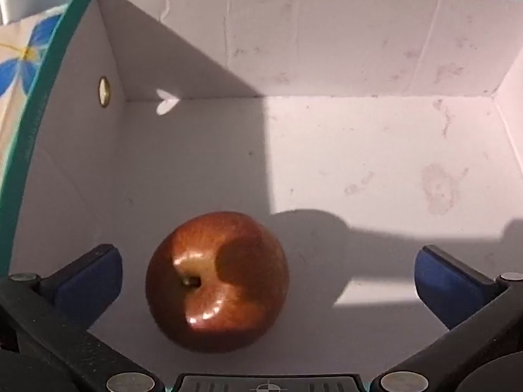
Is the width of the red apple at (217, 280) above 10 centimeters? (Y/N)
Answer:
N.
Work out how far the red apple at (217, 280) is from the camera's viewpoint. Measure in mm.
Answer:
189 millimeters from the camera.
